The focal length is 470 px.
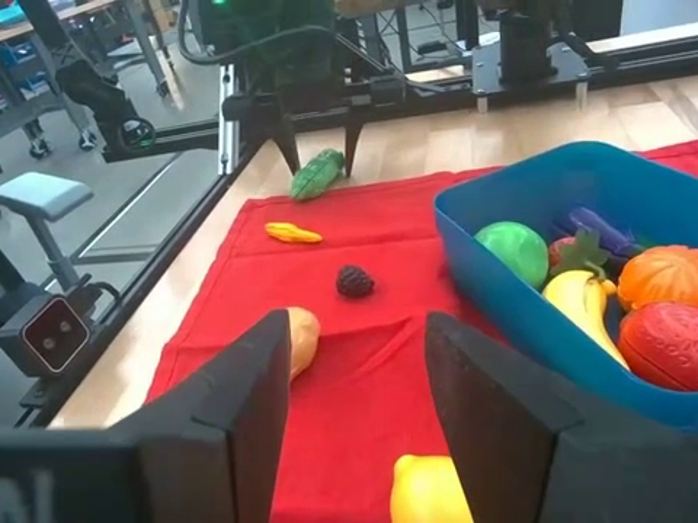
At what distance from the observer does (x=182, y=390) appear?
0.215 feet

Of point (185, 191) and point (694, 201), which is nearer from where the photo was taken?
point (694, 201)

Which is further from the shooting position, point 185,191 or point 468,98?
point 185,191

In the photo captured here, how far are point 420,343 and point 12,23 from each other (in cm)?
432.1

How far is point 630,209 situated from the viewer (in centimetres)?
31.7

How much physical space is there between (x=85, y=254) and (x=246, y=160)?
212.1 centimetres

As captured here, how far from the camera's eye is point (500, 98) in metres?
0.577

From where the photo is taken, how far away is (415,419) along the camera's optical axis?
0.848 ft

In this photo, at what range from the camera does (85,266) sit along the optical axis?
2.245 metres

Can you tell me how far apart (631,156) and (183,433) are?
33.0 cm

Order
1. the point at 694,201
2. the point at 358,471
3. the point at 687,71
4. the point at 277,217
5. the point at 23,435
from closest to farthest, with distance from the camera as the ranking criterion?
1. the point at 23,435
2. the point at 358,471
3. the point at 694,201
4. the point at 277,217
5. the point at 687,71

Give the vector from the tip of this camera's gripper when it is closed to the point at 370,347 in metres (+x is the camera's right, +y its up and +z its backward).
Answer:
(0.010, -0.038, -0.197)

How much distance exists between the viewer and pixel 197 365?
12.84 inches

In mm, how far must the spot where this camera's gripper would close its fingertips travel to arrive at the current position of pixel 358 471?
157

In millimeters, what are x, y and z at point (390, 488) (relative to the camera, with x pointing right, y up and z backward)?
(20, -110, -229)

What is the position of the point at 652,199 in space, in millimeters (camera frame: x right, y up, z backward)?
(186, 38, -299)

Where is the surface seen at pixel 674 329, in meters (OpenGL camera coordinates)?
(0.148, -0.031, -0.222)

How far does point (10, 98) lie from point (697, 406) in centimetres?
465.1

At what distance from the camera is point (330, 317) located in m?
0.339

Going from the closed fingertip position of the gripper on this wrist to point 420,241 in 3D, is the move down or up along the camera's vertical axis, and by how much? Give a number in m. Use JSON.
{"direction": "up", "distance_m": 0.034}

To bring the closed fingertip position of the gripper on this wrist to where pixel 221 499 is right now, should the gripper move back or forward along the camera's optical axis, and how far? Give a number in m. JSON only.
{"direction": "back", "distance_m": 0.056}

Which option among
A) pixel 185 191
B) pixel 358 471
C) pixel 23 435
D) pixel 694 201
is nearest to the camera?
pixel 23 435

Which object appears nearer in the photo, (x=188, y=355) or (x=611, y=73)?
(x=188, y=355)

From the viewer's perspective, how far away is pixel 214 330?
0.352m

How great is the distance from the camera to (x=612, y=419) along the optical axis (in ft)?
0.208

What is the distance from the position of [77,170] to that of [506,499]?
13.645 ft

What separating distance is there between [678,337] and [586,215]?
12.7cm
